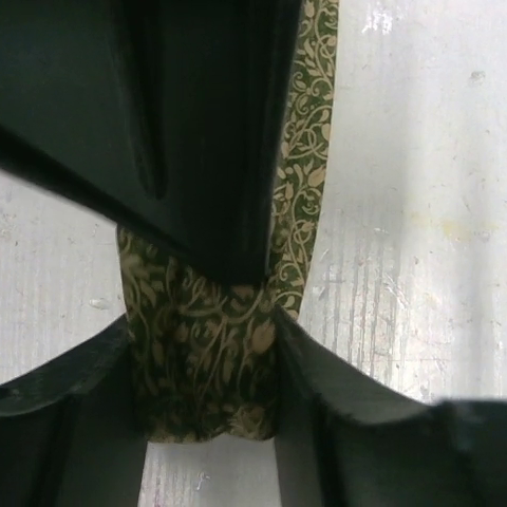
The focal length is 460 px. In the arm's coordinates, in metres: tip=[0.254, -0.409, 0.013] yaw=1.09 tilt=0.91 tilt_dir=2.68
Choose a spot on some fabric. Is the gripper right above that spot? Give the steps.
Fabric: at (201, 326)
Spot straight below the gripper: (212, 311)
Offset right in the picture ≈ -0.001 m
Offset up in the picture ≈ 0.000 m
Picture right, in the arm's axes = (cos(yaw), sin(yaw)) = (cos(1.09), sin(1.09)) = (0.462, 0.887)
Picture up, in the arm's axes = (-sin(yaw), cos(yaw)) = (-0.887, 0.462)
Move = offset right × picture right + offset up × picture up = -0.001 × (0.462, 0.887) + 0.000 × (-0.887, 0.462) = (0.000, -0.001) m
Goal = tip + move = (0.254, -0.409) + (0.000, -0.001) = (0.254, -0.410) m
Distance to move = √(0.000² + (-0.001)²) = 0.001 m
Lined up (within 0.02 m)? 0.001 < 0.02, so yes
